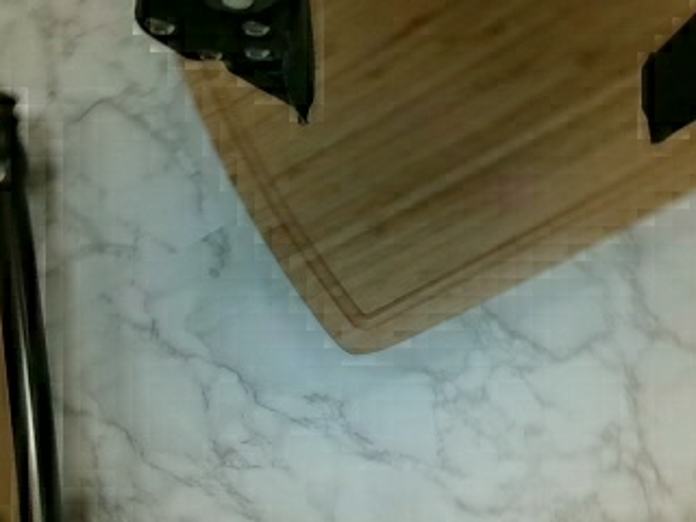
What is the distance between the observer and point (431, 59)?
0.410 meters

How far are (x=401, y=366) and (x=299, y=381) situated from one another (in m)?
0.066

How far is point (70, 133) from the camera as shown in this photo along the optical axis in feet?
1.547

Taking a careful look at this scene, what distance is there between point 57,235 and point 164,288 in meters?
0.088

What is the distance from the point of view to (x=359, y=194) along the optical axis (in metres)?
0.412

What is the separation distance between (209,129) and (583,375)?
0.908 ft

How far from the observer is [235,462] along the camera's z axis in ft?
1.417

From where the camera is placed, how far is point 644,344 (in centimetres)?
39.4

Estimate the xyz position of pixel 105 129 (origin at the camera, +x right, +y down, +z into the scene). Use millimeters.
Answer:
(-169, -92, 467)

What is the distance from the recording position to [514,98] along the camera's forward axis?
400 mm

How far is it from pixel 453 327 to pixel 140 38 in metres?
0.291

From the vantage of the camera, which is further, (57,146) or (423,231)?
(57,146)

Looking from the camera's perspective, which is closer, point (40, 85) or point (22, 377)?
point (22, 377)

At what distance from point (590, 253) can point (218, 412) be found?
0.830 feet

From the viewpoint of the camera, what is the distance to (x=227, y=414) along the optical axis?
17.14 inches

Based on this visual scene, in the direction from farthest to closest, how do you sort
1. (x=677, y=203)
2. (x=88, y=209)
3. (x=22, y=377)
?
1. (x=88, y=209)
2. (x=677, y=203)
3. (x=22, y=377)

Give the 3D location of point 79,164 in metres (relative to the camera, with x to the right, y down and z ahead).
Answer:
(-0.188, -0.068, 0.469)

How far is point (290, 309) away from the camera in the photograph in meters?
0.433

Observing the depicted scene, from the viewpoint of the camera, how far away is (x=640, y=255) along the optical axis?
0.398 m

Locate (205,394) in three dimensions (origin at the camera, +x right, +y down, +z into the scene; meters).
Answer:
(-0.093, 0.087, 0.439)

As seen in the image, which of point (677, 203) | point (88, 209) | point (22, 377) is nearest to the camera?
point (22, 377)

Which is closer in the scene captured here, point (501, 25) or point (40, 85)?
point (501, 25)

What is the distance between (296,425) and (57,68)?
302mm
